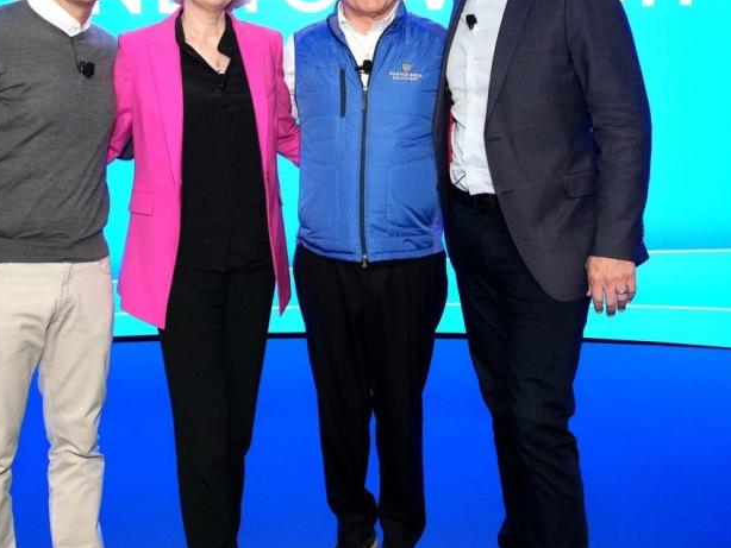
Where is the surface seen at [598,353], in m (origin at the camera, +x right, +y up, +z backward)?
(1.04, -0.35, -4.69)

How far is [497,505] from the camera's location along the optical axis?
297 cm

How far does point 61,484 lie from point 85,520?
4.2 inches

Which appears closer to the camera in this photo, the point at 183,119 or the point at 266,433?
the point at 183,119

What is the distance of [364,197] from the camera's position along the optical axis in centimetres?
222

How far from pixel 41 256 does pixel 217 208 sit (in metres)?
0.38

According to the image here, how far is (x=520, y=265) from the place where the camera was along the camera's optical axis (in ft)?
6.76

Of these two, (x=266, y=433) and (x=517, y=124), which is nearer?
(x=517, y=124)

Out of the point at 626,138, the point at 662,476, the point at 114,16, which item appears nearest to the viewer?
the point at 626,138

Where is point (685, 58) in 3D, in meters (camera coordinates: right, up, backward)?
(1.59, 1.08, -5.10)

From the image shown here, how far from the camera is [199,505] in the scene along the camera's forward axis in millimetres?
2133

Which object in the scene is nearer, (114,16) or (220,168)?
(220,168)

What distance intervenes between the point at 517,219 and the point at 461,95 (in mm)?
302

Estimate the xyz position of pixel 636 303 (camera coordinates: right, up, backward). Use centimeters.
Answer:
(133, -14, -516)

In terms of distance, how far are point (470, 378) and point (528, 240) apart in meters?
2.23

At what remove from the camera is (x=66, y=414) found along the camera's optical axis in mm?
2165

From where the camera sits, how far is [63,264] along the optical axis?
2063 mm

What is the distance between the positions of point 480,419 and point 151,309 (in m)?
1.92

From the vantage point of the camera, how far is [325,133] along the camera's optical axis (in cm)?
224

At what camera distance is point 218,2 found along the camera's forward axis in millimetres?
2054

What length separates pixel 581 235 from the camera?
204 cm

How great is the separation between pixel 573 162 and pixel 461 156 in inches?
9.4

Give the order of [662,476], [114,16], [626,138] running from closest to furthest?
[626,138] < [662,476] < [114,16]
